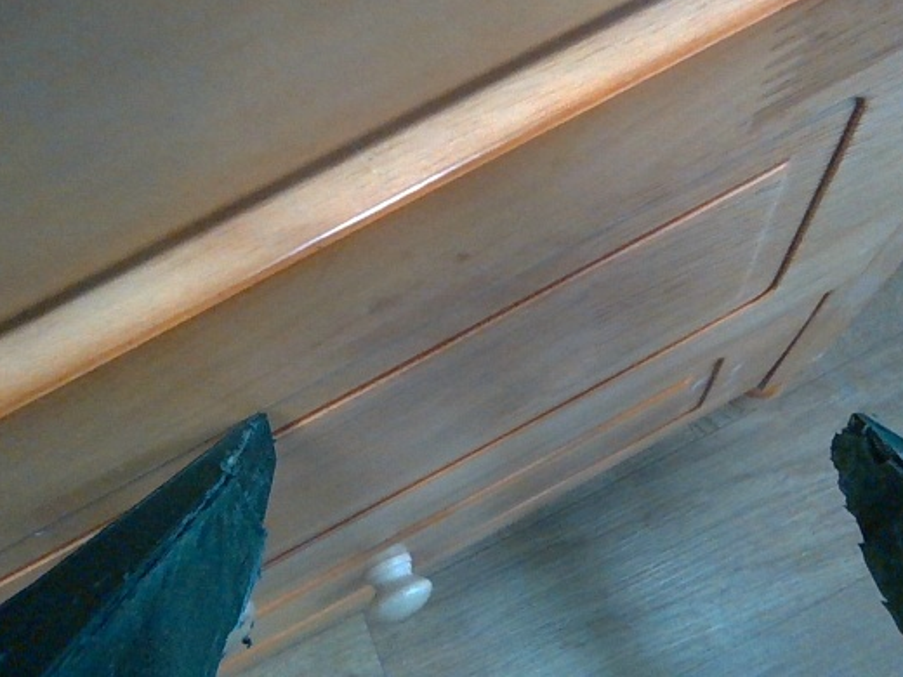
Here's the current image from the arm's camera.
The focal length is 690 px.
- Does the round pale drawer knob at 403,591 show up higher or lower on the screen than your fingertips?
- lower
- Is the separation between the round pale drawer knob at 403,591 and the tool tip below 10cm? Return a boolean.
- false
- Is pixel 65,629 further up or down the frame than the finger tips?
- down
